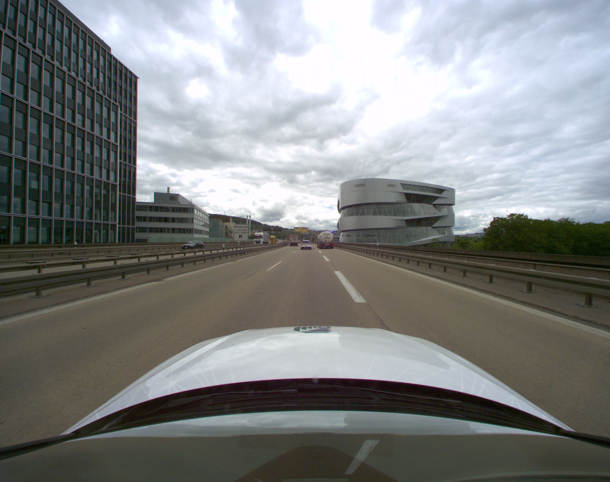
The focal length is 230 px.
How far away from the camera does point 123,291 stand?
7.23 meters

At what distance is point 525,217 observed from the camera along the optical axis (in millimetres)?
79243

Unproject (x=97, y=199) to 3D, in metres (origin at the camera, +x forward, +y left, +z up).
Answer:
(45.45, 42.21, 7.79)

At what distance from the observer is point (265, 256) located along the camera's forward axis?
22.5 meters

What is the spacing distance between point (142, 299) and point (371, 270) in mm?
9478

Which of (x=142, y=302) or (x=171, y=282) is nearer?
(x=142, y=302)

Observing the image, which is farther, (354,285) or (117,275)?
(117,275)

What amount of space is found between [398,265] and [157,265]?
40.6 feet

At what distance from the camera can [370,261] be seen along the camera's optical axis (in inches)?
658

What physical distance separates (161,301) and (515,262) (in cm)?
1113

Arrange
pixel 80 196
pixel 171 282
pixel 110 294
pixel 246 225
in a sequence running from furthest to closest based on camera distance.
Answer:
pixel 80 196 → pixel 246 225 → pixel 171 282 → pixel 110 294

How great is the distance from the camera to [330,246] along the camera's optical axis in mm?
43823

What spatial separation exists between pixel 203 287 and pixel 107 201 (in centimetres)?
5623

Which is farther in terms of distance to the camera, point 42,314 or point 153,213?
point 153,213

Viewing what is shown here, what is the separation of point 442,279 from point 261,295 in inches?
272

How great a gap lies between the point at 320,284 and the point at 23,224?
51.1 meters

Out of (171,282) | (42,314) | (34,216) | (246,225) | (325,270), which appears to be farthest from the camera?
(34,216)

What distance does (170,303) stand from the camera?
18.8 ft

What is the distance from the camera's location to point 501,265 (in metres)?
6.93

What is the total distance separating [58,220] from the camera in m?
38.8

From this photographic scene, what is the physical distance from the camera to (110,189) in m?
47.5

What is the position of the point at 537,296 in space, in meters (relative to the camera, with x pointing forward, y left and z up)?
(5.75, -5.75, -1.41)

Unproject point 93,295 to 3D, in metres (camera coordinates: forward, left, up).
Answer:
(6.61, 6.26, -1.59)
